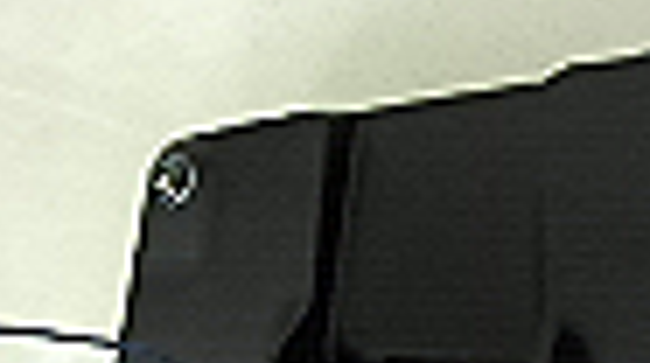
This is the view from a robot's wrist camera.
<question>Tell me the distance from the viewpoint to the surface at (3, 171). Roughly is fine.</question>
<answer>Roughly 51 inches.</answer>
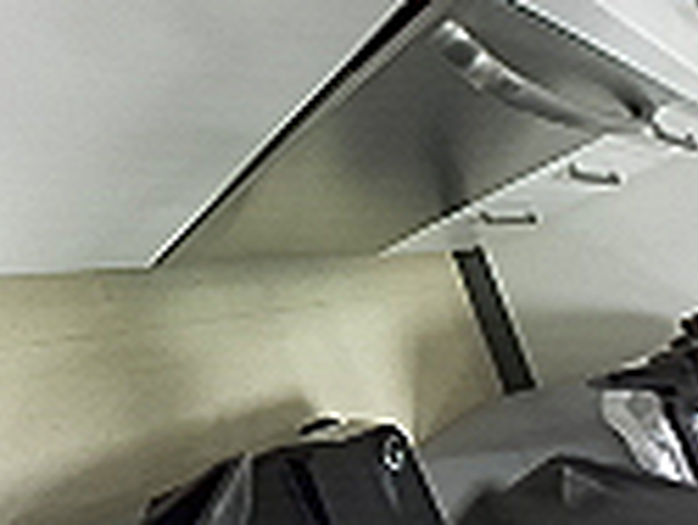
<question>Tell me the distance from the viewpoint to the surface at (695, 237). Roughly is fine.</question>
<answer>Roughly 50 inches.</answer>
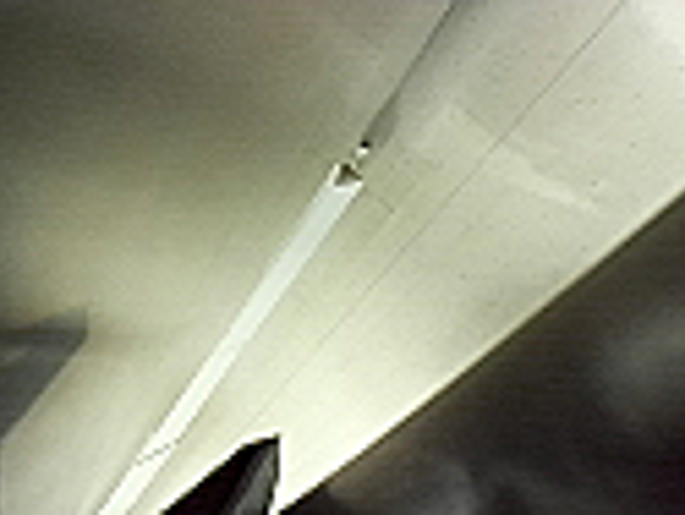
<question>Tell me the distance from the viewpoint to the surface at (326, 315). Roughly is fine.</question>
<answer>Roughly 37 inches.</answer>
